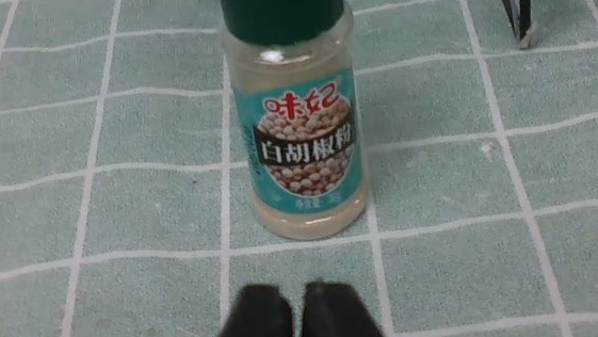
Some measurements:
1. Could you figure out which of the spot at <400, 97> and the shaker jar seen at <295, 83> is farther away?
The spot at <400, 97>.
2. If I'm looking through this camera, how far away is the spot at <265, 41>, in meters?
Approximately 0.258 meters.
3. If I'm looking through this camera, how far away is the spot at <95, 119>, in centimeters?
Approximately 36.2 centimeters.
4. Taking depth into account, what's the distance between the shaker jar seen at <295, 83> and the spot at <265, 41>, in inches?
Approximately 0.7 inches.
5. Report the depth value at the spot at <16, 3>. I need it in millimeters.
Approximately 424 millimeters.
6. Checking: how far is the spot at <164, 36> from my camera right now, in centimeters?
Approximately 39.5 centimeters.
